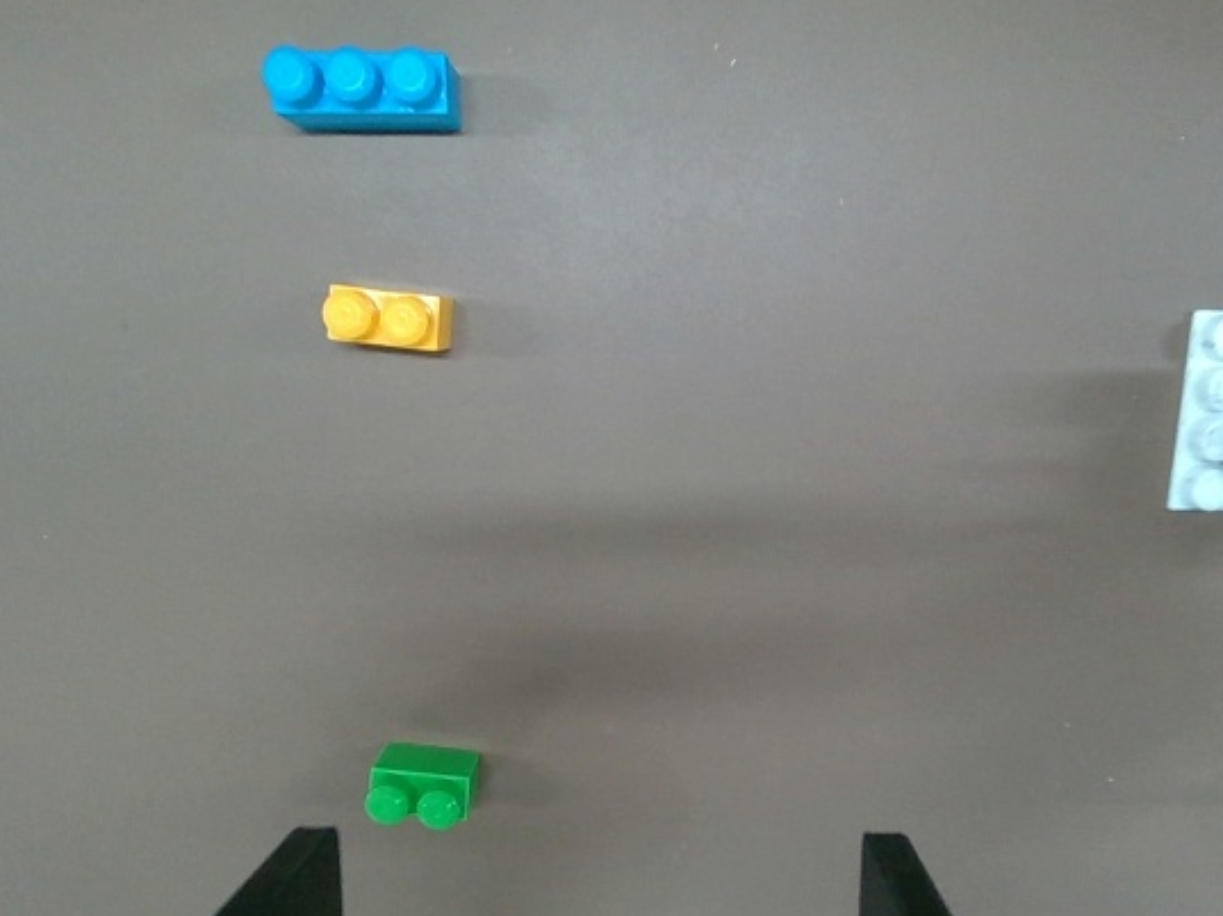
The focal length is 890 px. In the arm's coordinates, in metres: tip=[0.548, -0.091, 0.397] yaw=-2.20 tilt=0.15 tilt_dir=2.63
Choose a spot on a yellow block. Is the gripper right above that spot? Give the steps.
Yellow block: at (372, 317)
Going straight down, the gripper lands at: (632, 467)
Error right in the picture ≈ -0.140 m
Error up in the picture ≈ 0.096 m
Picture right, in the arm's axes = (cos(yaw), sin(yaw)) = (cos(-2.20), sin(-2.20)) = (-0.589, -0.808)
Picture up, in the arm's axes = (-sin(yaw), cos(yaw)) = (0.808, -0.589)
Move = error right · picture right + error up · picture up = -0.140 · (-0.589, -0.808) + 0.096 · (0.808, -0.589) = (0.160, 0.057) m
Goal = tip + move = (0.548, -0.091) + (0.160, 0.057) = (0.708, -0.034) m
Distance to move = √(0.160² + 0.057²) = 0.170 m
Lined up (within 0.02 m)? 0.170 ≥ 0.02, so no
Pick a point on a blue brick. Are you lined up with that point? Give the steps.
Blue brick: at (347, 90)
Going straight down, the gripper lands at: (632, 467)
Error right in the picture ≈ -0.141 m
Error up in the picture ≈ 0.213 m
Picture right, in the arm's axes = (cos(yaw), sin(yaw)) = (cos(-2.20), sin(-2.20)) = (-0.589, -0.808)
Picture up, in the arm's axes = (-sin(yaw), cos(yaw)) = (0.808, -0.589)
Move = error right · picture right + error up · picture up = -0.141 · (-0.589, -0.808) + 0.213 · (0.808, -0.589) = (0.255, -0.012) m
Goal = tip + move = (0.548, -0.091) + (0.255, -0.012) = (0.803, -0.103) m
Distance to move = √(0.255² + (-0.012)²) = 0.255 m
Lined up (within 0.02 m)? 0.255 ≥ 0.02, so no
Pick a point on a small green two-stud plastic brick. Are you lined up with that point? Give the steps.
Small green two-stud plastic brick: at (429, 780)
Going straight down, the gripper lands at: (632, 467)
Error right in the picture ≈ -0.132 m
Error up in the picture ≈ -0.188 m
Picture right, in the arm's axes = (cos(yaw), sin(yaw)) = (cos(-2.20), sin(-2.20)) = (-0.589, -0.808)
Picture up, in the arm's axes = (-sin(yaw), cos(yaw)) = (0.808, -0.589)
Move = error right · picture right + error up · picture up = -0.132 · (-0.589, -0.808) + (-0.188) · (0.808, -0.589) = (-0.074, 0.217) m
Goal = tip + move = (0.548, -0.091) + (-0.074, 0.217) = (0.474, 0.126) m
Distance to move = √((-0.074)² + 0.217²) = 0.229 m
Lined up (within 0.02 m)? 0.229 ≥ 0.02, so no
